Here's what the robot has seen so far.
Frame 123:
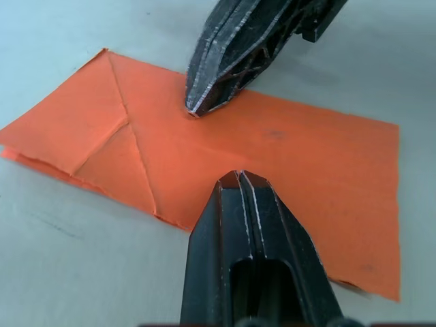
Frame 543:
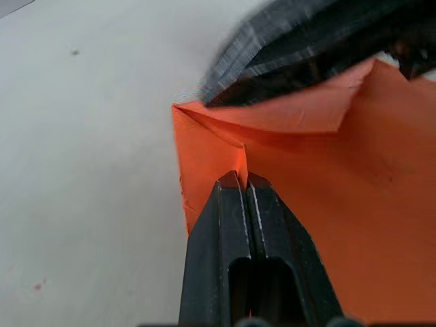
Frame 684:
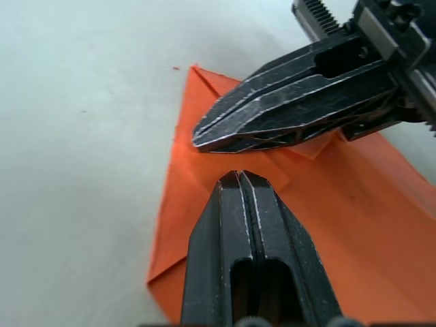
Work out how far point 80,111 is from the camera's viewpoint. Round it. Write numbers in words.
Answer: Eleven centimetres.
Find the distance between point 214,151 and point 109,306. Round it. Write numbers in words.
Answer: Six centimetres.
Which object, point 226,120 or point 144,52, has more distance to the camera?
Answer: Point 144,52.
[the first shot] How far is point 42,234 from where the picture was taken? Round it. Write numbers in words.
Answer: Nine centimetres.
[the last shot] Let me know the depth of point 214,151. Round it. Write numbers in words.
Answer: Eleven centimetres.
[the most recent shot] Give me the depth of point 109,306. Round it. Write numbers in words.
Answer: Eight centimetres.
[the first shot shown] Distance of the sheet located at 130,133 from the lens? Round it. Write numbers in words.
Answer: Eleven centimetres.
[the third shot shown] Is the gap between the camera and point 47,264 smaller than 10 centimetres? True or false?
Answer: True.
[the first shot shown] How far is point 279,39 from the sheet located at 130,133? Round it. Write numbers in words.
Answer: Seven centimetres.
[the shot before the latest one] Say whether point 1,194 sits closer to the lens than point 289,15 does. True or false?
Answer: False.
